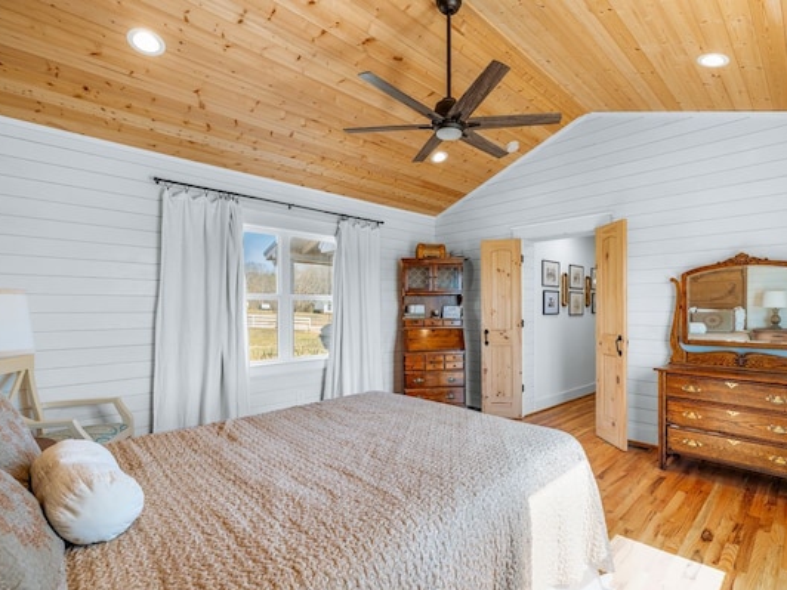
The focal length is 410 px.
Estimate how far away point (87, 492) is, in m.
1.03
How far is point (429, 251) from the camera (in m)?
4.91
